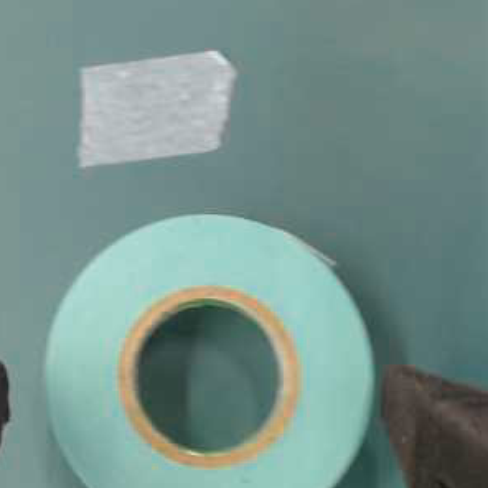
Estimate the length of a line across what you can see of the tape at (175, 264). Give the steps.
Physical size ≈ 5.4 cm
Opposite edges: (45, 377), (373, 377)
Apparent size = 373 - 45 = 328 px
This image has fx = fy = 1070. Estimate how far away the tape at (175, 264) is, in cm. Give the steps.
Depth = focal length × physical size / apparent size = 1070 × 5.4 / 328 = 17.6 cm
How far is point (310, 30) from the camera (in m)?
0.188
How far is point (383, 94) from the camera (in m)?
0.187
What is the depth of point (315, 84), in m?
0.188
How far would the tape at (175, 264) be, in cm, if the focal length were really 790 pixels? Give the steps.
Depth = focal length × physical size / apparent size = 790 × 5.4 / 328 = 13.0 cm
